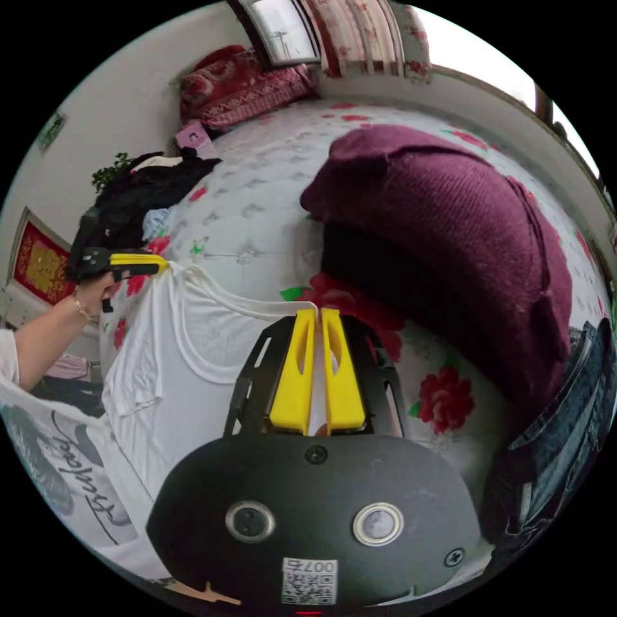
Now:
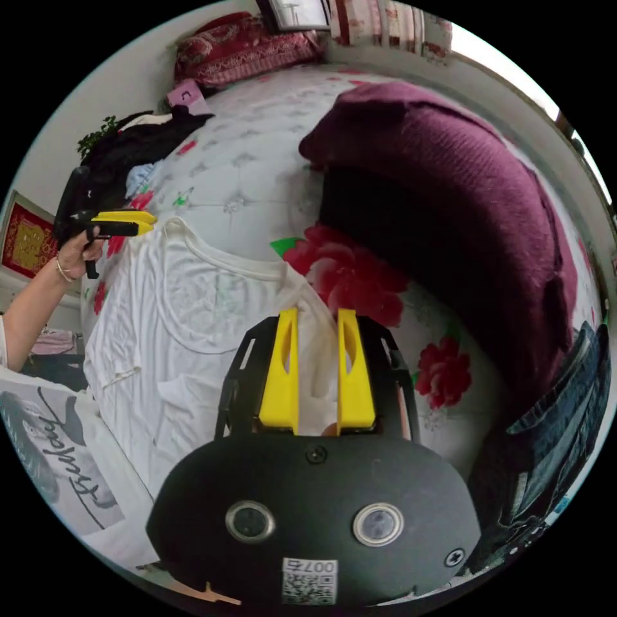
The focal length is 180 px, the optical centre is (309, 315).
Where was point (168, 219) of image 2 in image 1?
[185, 267]
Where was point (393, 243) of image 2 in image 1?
[387, 288]
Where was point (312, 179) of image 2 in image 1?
[313, 229]
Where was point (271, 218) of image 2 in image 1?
[279, 269]
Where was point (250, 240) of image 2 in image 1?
[261, 290]
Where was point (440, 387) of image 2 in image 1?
[443, 413]
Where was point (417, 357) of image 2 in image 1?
[418, 387]
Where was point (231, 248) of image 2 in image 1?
[245, 297]
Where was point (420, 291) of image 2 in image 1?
[417, 326]
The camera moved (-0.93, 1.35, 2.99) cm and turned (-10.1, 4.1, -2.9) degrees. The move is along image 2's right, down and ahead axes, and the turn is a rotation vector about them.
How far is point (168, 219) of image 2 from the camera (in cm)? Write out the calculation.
Match in image 1: (185, 267)
Lens distortion: too large to triangulate
Depth ≈ 29.1 cm
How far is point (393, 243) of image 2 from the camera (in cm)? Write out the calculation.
Match in image 1: (387, 288)
Lens distortion: too large to triangulate
Depth ≈ 18.4 cm
